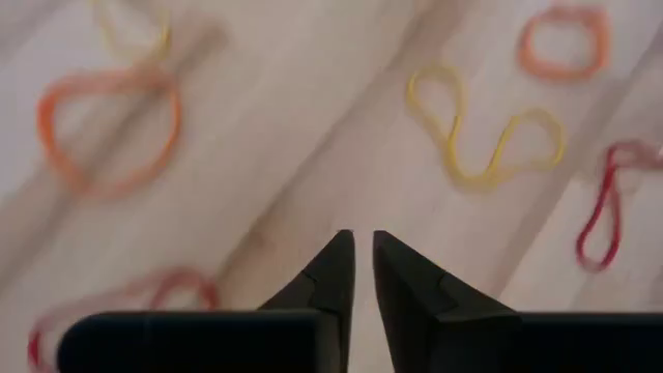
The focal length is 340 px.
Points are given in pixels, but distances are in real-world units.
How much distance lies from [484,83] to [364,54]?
77 millimetres

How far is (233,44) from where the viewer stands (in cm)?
17.2

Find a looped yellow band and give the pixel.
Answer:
(471, 180)

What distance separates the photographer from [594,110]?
0.722 feet

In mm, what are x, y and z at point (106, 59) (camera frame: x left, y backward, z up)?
(109, -159, 62)

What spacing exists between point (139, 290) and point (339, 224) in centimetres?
10.1

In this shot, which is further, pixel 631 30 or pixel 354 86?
pixel 631 30

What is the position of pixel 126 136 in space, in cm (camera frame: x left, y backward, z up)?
(9.9, -15.9, 2.5)

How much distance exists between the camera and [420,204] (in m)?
0.190

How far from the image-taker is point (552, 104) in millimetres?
213

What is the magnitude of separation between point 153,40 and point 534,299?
25.6 centimetres

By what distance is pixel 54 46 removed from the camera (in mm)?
154

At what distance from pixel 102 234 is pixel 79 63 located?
0.081 metres

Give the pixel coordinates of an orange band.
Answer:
[107, 131]

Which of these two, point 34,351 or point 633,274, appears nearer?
point 34,351

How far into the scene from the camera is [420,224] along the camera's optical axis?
189 mm

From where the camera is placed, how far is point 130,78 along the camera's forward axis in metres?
0.160

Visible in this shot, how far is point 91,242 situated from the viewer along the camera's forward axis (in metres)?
0.153

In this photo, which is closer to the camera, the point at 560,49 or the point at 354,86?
the point at 354,86
